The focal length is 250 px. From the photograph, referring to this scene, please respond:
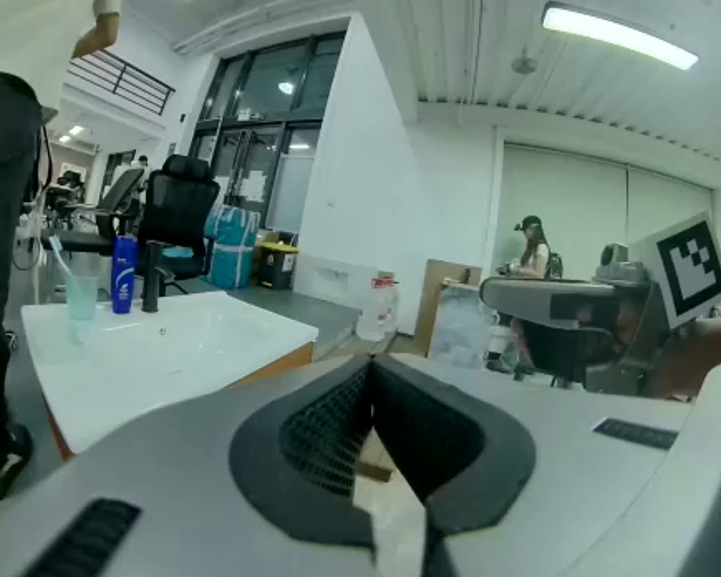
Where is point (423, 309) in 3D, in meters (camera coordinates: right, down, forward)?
(0.705, 0.245, 2.806)

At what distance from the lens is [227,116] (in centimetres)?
370.6

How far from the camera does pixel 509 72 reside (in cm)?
155.4

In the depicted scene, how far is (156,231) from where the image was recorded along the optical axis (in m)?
1.373

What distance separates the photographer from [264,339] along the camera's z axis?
0.631 metres

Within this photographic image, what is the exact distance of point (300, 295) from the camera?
2928mm

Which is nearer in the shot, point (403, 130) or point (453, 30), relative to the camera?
point (453, 30)

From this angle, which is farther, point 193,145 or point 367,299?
point 193,145

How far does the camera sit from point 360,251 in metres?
2.987

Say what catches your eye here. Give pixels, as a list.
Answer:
- bottle [126,276]

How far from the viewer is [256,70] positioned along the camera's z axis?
3.611 m

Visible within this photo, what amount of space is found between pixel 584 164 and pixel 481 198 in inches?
56.15

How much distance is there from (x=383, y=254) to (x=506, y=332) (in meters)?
1.622

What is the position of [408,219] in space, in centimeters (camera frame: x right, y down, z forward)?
(55.7, -78.3, 276.1)

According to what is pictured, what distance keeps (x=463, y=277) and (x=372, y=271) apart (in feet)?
3.317

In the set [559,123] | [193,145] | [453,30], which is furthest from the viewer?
[193,145]

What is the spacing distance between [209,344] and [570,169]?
11.702 ft

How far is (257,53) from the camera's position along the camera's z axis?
356.4 centimetres
